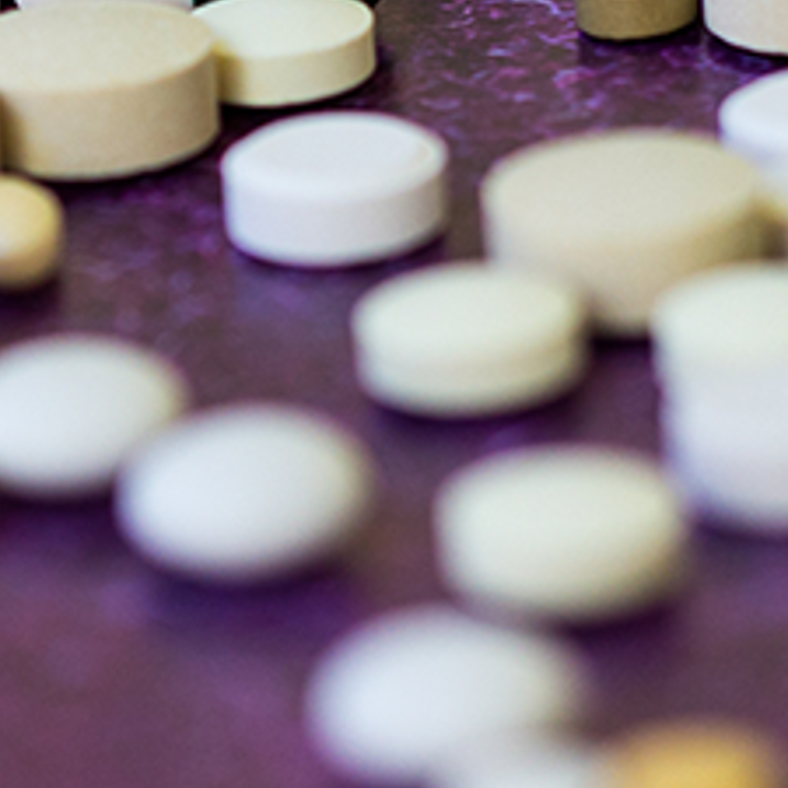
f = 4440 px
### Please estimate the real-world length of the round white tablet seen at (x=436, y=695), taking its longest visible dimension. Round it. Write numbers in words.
one centimetre

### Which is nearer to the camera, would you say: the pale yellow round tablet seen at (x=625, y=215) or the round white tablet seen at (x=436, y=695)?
the round white tablet

